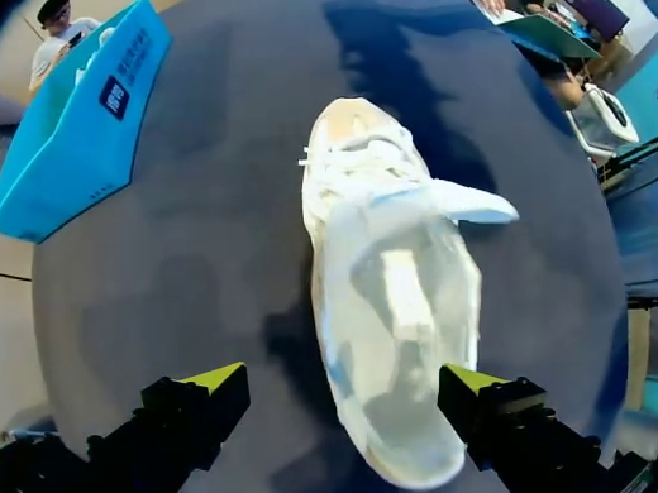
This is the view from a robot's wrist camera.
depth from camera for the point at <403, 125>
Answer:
Measured from the camera, the point at <403, 125> is 10.2 inches away.
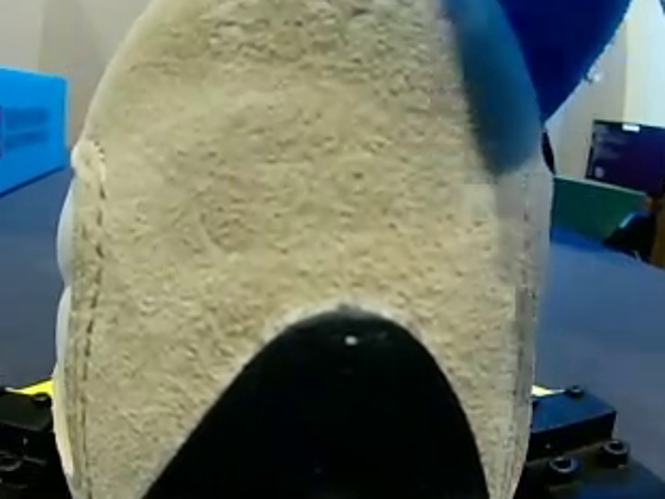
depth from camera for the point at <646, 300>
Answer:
Measured from the camera, the point at <646, 300> is 11.0 inches away.
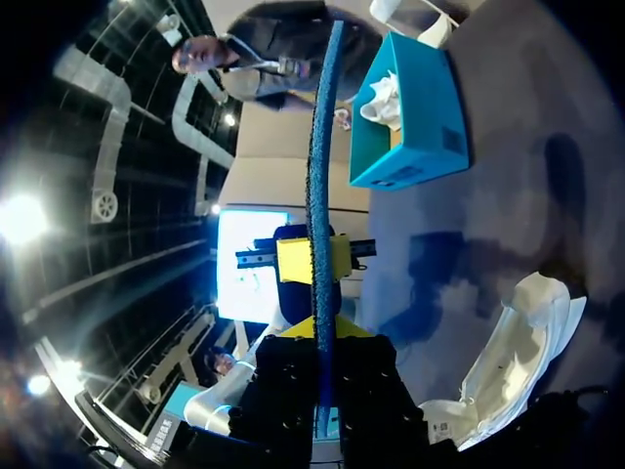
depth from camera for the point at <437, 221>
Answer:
Measured from the camera, the point at <437, 221> is 15.1 inches away.
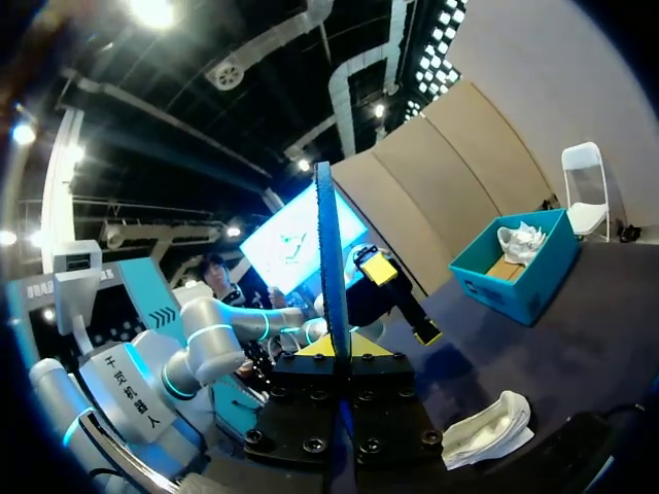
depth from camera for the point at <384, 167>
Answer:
Measured from the camera, the point at <384, 167> is 88.4 inches away.
